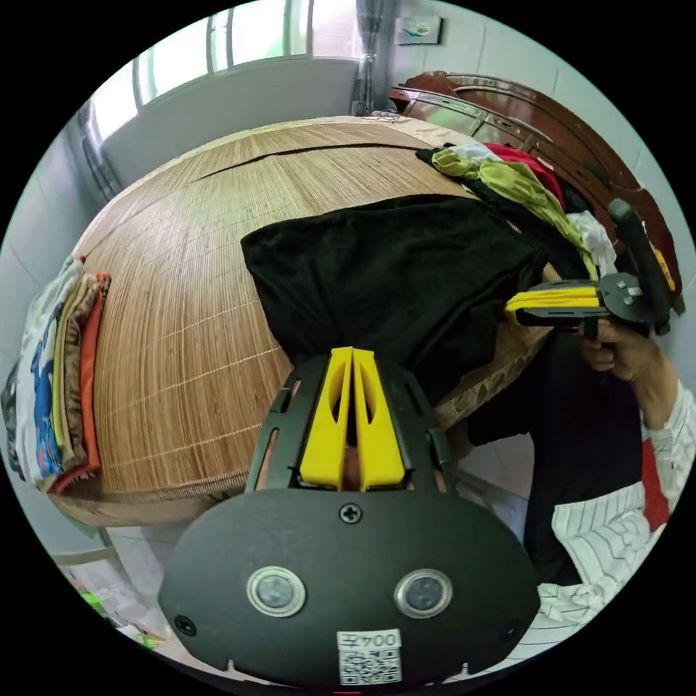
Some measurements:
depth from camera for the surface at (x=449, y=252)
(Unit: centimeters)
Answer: 27.5 cm from the camera.
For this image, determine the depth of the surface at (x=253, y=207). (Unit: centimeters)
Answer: The surface at (x=253, y=207) sits about 32.8 cm away.
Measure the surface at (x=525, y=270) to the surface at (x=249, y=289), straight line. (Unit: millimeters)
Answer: The distance is about 441 mm.
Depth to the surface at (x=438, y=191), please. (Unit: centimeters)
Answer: 40.2 cm.
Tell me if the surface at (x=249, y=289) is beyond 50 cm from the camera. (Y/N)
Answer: N
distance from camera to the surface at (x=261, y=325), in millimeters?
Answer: The camera is 227 mm from the surface at (x=261, y=325).
